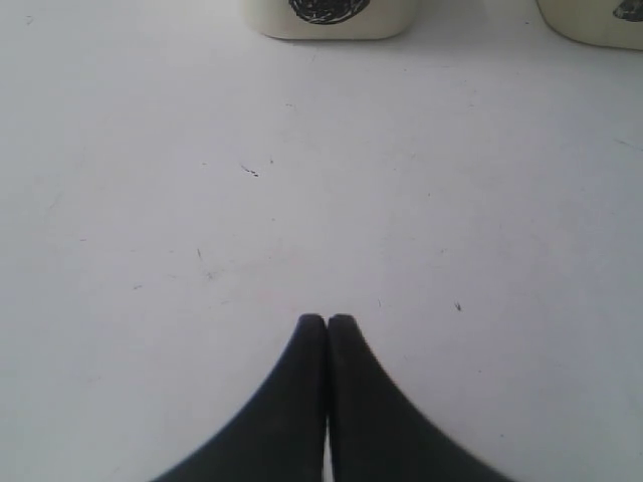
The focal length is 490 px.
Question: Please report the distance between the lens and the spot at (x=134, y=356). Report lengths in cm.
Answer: 22.3 centimeters

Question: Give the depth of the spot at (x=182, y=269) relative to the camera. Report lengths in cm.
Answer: 25.7 centimeters

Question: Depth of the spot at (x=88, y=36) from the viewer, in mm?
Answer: 409 millimeters

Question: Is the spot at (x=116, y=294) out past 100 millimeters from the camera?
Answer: yes

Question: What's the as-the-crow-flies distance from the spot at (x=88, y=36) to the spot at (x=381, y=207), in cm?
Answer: 28.9 centimeters

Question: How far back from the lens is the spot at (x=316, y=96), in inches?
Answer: 14.7 inches

